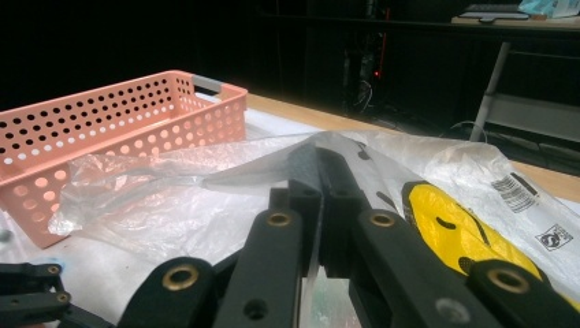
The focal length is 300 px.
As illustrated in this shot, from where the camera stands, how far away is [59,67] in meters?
0.954

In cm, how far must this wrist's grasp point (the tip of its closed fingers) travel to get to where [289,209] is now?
3.7

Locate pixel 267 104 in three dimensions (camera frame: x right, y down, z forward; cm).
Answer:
(-4.4, -12.5, 61.6)

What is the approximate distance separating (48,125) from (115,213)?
23.4 centimetres

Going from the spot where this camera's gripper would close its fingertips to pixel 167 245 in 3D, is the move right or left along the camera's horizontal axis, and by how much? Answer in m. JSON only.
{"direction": "left", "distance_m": 0.124}

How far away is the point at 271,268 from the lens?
0.057 m

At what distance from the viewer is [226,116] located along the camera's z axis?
1.286ft

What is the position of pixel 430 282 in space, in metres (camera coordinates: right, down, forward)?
(0.025, 0.021, 0.053)

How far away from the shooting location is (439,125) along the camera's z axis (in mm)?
1620

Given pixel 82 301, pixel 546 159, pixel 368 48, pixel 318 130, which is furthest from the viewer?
pixel 368 48

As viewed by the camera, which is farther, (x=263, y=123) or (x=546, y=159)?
(x=546, y=159)

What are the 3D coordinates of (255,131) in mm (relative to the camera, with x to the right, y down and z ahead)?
(-55, -54, 483)

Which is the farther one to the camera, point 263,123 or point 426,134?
point 426,134

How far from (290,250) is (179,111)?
52.9 cm

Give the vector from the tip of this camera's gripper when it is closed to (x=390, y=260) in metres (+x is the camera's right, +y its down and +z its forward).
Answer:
(0.011, 0.011, -0.054)

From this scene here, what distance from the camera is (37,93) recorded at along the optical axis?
0.927 meters

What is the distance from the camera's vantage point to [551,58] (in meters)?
1.175

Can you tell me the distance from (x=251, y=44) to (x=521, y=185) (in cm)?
131.7

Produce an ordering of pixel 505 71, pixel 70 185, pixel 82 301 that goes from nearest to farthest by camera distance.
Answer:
pixel 82 301, pixel 70 185, pixel 505 71

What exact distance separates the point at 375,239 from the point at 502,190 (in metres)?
0.285

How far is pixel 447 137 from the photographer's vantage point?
159.9 centimetres

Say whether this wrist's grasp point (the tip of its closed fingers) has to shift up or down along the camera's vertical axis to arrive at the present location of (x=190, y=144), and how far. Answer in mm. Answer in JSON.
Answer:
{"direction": "up", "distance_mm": 34}

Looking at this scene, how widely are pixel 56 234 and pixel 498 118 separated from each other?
1.647m

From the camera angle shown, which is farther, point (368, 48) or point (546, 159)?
point (368, 48)

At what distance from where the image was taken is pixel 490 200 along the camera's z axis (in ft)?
0.925

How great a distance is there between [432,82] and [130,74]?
57.40 inches

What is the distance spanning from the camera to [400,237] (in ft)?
0.217
